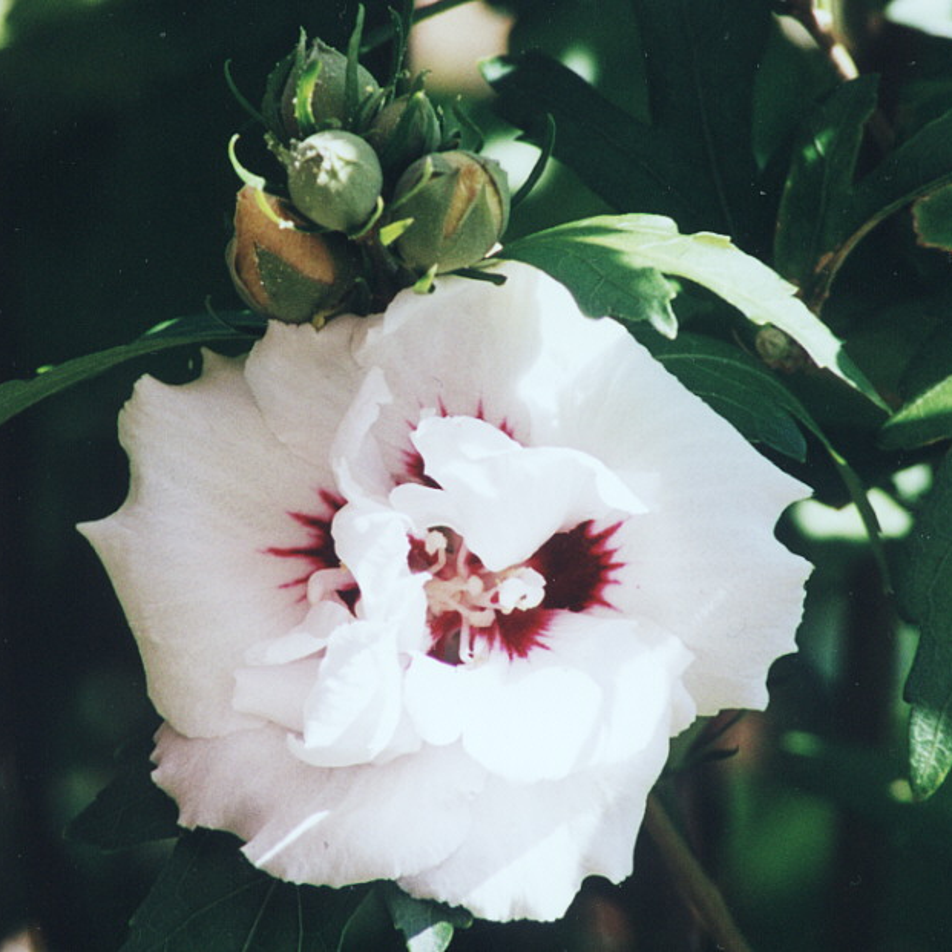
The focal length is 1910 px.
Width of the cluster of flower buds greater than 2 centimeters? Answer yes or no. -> yes
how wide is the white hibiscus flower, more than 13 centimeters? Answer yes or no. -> no
